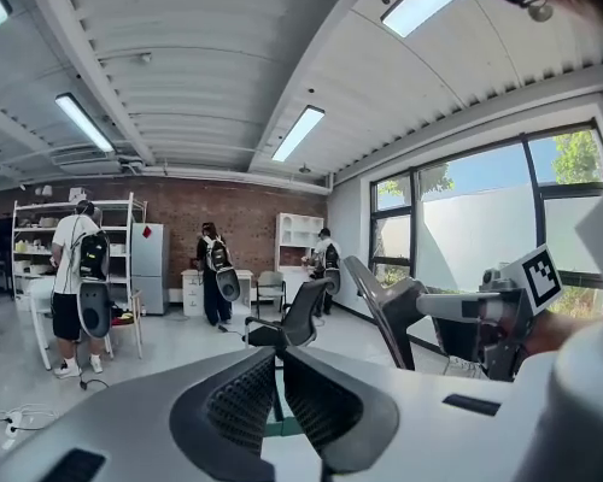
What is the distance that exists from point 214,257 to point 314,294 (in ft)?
5.242

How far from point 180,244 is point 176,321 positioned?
1456 mm

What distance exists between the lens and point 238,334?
2.166 metres

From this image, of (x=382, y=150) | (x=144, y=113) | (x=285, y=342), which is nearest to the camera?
(x=285, y=342)

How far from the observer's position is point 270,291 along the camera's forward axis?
3139 mm

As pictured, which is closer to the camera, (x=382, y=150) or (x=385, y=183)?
(x=382, y=150)

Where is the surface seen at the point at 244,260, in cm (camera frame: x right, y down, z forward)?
(-115.2, 39.5, 351.2)

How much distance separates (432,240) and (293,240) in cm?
245.5

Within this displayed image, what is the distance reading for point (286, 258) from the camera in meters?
3.831

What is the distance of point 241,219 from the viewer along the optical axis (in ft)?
11.542

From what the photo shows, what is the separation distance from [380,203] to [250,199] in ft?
8.428

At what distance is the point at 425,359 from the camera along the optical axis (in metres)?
1.664

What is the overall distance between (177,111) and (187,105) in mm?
194

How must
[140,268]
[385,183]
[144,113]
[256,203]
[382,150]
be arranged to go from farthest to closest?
[256,203] > [385,183] > [382,150] > [140,268] > [144,113]

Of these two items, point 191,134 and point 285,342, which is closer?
point 285,342

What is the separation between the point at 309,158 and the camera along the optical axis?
10.824ft

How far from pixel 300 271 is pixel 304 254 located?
0.562m

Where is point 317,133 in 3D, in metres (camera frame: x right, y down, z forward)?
(0.261, -1.593, 2.504)

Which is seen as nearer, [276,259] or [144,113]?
[144,113]

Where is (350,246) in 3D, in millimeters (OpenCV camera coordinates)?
(971, 101, 3574)

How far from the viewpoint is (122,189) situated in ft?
8.095

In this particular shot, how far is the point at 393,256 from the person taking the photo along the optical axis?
9.932 ft

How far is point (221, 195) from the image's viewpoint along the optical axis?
3348 mm
